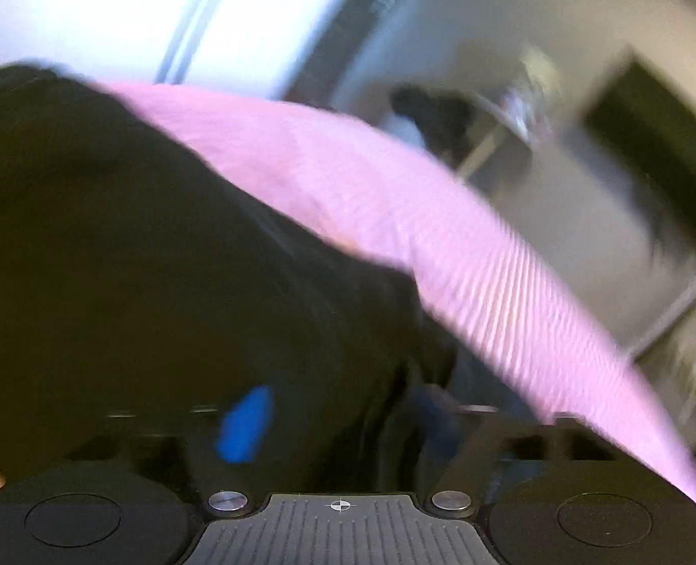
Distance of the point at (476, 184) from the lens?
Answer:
82.8 in.
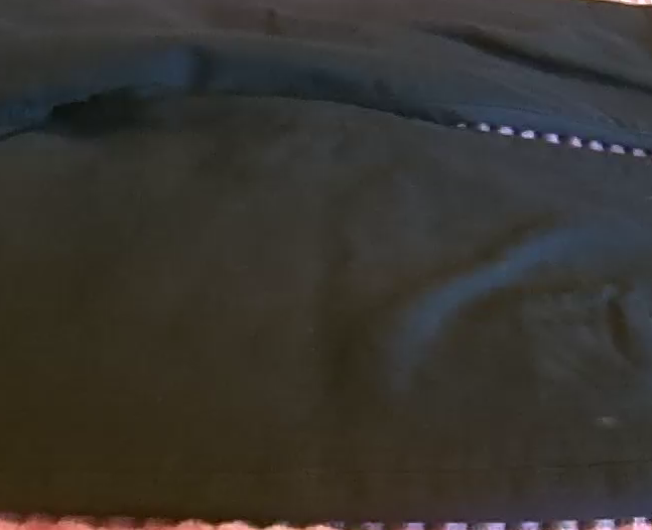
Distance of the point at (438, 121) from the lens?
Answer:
14.0 in.
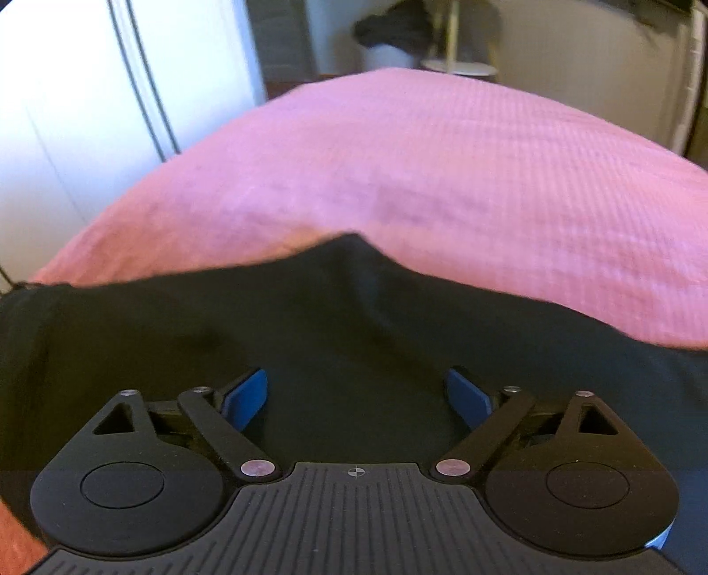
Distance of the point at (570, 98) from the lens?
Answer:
50.5 in.
